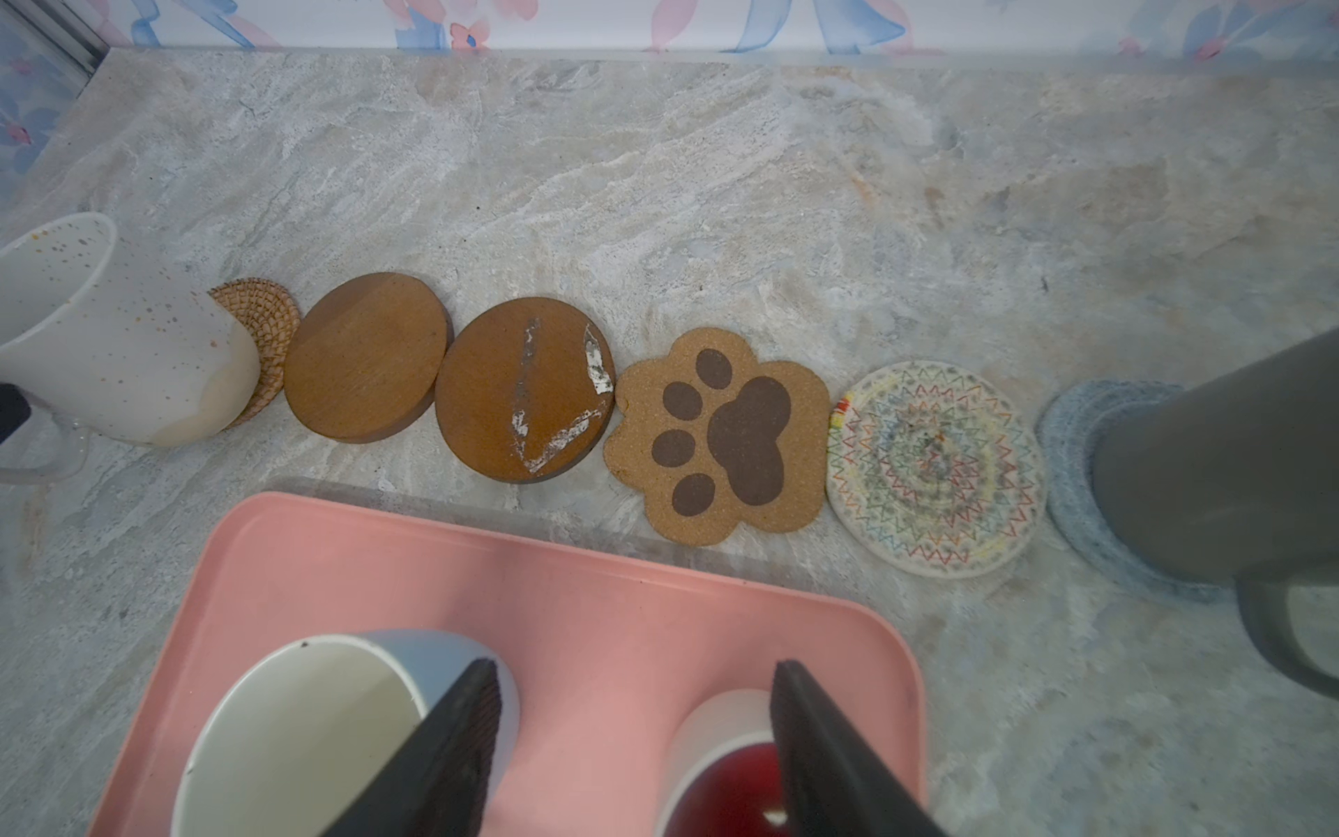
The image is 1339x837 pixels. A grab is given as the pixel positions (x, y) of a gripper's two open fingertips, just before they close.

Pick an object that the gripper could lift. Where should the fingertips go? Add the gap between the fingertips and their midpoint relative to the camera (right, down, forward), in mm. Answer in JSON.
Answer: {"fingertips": [[825, 651], [845, 566]], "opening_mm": 40, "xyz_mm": [97, 87, 232]}

